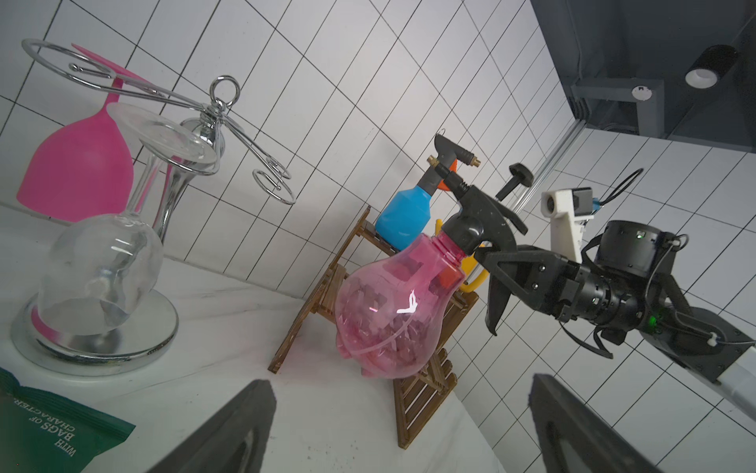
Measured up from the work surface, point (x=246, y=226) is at 9.9 cm.
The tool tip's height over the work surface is 30.4 cm.
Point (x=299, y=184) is 22.9 cm above the work surface.
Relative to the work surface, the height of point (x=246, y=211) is 12.8 cm.
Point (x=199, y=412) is 0.0 cm above the work surface.
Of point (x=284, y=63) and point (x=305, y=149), point (x=305, y=149) is lower.
